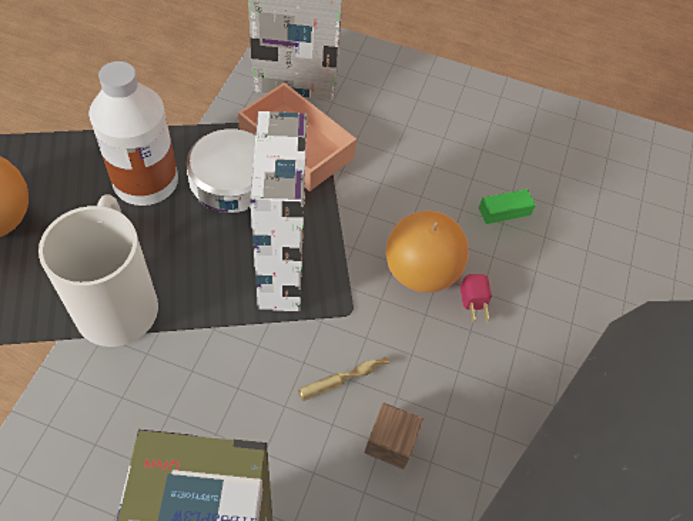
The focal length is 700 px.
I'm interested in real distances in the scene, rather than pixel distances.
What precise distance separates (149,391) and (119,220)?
0.483 feet

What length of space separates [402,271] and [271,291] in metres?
0.12

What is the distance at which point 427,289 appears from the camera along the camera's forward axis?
0.63 m

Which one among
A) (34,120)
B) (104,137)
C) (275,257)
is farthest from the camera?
(34,120)

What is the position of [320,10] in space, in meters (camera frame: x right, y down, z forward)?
(-0.026, -0.243, 0.687)

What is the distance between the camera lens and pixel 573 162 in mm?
763

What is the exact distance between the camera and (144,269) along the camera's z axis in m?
0.57

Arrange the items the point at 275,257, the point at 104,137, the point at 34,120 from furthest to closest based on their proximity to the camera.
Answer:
the point at 34,120, the point at 104,137, the point at 275,257

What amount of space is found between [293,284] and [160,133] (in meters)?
0.18

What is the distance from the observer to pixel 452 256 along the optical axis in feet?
2.01

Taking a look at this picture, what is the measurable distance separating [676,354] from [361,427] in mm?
389

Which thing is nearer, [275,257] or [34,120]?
[275,257]

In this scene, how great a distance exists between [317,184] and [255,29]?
16.8cm

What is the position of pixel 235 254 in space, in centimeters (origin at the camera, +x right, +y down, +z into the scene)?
(-10.5, -0.5, 66.6)

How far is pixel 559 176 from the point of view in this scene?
2.463 feet

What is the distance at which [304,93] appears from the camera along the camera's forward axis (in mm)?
780

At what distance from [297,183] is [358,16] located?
1.41 meters

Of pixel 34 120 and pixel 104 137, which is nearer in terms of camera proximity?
pixel 104 137

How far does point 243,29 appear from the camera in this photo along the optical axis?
173.8 cm

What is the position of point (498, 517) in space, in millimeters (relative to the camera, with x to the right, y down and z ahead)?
(48, 81, 220)

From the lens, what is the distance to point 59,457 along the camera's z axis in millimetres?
555

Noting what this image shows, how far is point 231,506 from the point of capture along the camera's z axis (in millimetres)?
344
